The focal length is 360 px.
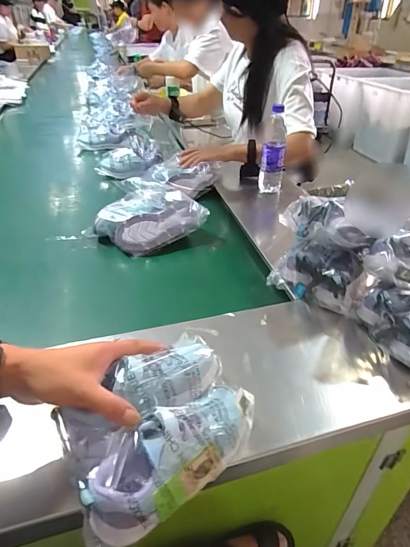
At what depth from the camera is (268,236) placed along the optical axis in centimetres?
109.8

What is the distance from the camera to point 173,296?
2.638 ft

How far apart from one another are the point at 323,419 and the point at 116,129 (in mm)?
1336

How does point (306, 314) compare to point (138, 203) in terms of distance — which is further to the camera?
point (138, 203)

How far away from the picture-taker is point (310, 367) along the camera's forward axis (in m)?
0.531

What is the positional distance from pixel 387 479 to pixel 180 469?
552 mm

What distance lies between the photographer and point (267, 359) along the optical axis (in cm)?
53.9

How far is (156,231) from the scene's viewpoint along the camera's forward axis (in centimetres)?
82.7

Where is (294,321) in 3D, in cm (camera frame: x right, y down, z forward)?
(15.1, 8.1, 61.2)

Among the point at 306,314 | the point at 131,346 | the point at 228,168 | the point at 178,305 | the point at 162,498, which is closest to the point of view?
the point at 162,498

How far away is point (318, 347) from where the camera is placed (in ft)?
1.837

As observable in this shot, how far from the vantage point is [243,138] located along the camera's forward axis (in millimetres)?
1302

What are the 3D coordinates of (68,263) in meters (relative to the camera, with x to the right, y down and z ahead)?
(-0.298, -0.022, 0.813)

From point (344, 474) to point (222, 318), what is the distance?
30.2 centimetres

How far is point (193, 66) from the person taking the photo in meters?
1.707

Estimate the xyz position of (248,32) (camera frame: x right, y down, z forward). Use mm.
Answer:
(135, -747, 1112)

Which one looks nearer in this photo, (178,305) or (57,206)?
(178,305)

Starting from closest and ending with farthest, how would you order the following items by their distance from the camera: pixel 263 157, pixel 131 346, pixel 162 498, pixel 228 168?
pixel 162 498 < pixel 131 346 < pixel 263 157 < pixel 228 168

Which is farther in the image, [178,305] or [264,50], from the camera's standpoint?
[264,50]

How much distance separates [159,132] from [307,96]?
0.661m

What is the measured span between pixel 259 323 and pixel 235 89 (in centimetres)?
100.8

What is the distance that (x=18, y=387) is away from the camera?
1.201ft

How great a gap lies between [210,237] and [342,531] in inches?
28.08
